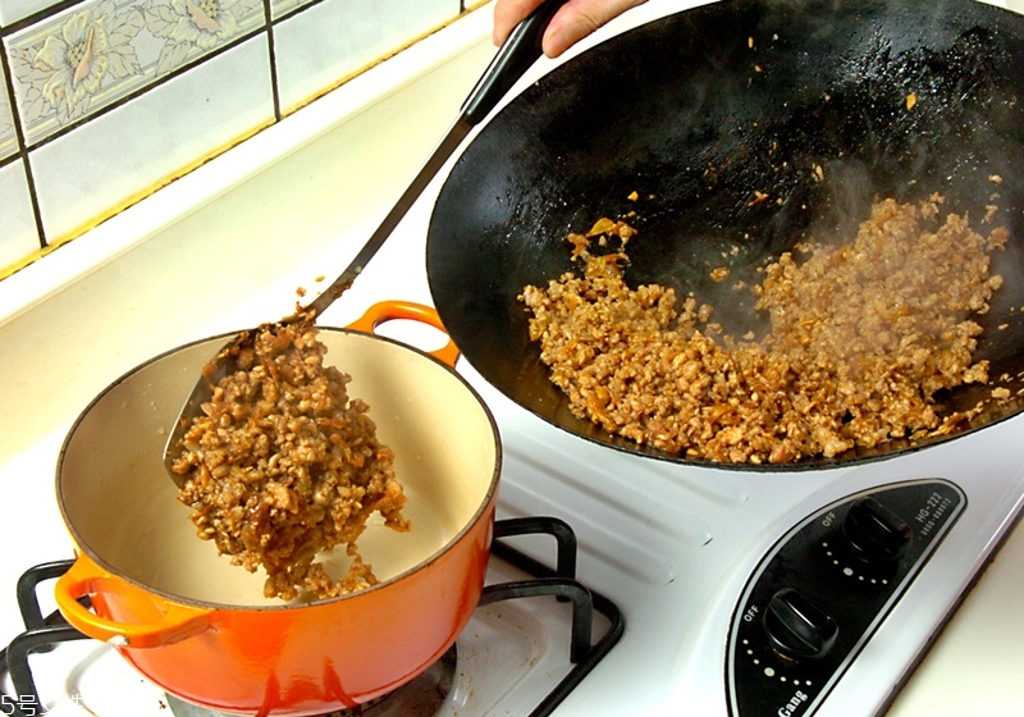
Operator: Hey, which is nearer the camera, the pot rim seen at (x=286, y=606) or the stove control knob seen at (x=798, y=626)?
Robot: The pot rim
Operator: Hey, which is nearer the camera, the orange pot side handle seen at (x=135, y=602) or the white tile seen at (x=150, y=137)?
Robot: The orange pot side handle
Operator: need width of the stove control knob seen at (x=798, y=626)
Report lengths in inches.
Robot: 1.7 inches
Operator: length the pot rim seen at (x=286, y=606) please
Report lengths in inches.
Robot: 8.8 inches
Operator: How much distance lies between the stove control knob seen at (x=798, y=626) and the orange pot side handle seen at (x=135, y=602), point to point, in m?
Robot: 0.363 meters
